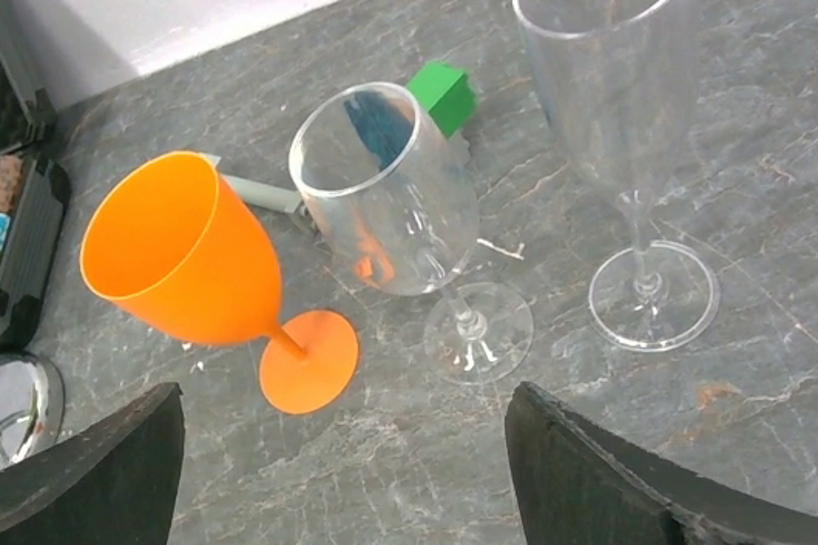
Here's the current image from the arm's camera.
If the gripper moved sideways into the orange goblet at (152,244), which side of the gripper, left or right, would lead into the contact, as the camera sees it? Left
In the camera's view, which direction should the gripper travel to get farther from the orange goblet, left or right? Right
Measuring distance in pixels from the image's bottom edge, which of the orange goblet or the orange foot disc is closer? The orange foot disc
